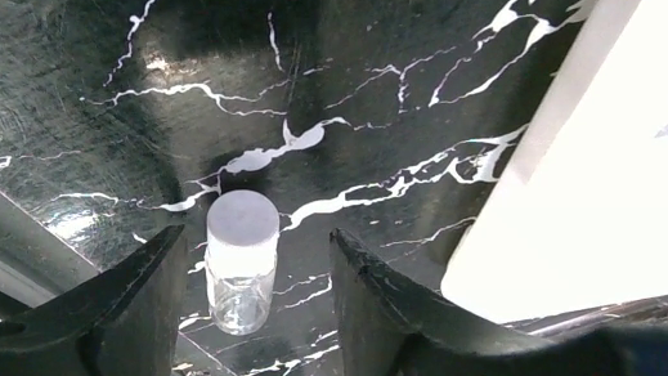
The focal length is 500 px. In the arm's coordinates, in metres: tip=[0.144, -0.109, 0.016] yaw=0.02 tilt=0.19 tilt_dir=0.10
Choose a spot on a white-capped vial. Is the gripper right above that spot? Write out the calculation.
White-capped vial: at (243, 220)
Where the gripper would land: (255, 236)
Offset right in the picture ≈ -0.004 m
Offset up in the picture ≈ 0.012 m
Picture right, in the arm's axes = (cos(yaw), sin(yaw)) = (cos(0.02), sin(0.02)) = (1.000, 0.020)
Picture up, in the arm's axes = (-sin(yaw), cos(yaw)) = (-0.020, 1.000)
Move = offset right * picture right + offset up * picture up = -0.004 * (1.000, 0.020) + 0.012 * (-0.020, 1.000) = (-0.004, 0.012) m
Target = tip + move = (0.144, -0.109) + (-0.004, 0.012) = (0.140, -0.097) m
Distance to move = sqrt((-0.004)^2 + 0.012^2) = 0.013 m
Lined up (within 0.02 m)? 0.013 < 0.02, so yes
